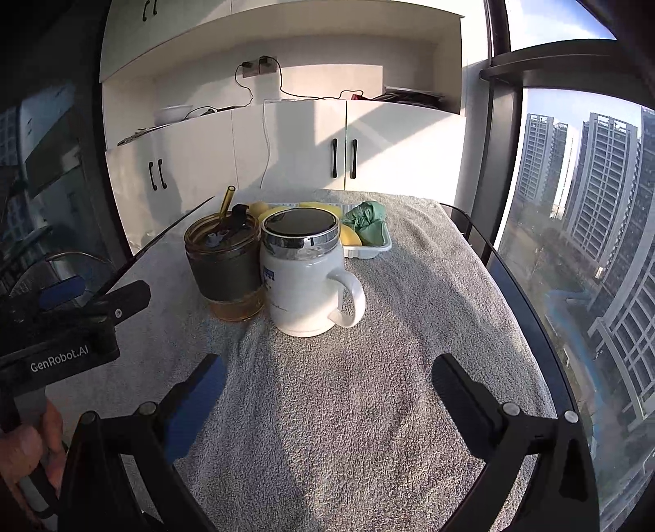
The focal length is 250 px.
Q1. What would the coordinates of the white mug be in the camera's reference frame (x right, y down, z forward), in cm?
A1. (-2.0, -0.6, 22.5)

